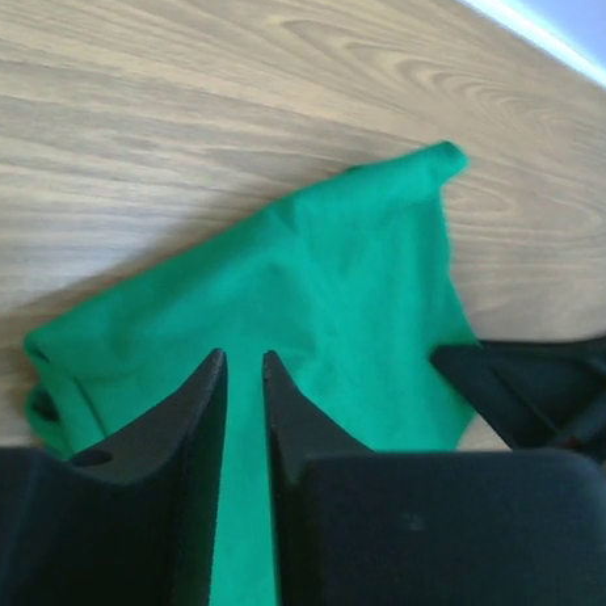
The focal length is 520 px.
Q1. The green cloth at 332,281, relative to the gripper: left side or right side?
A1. right

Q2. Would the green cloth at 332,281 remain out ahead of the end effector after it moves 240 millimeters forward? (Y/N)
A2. N

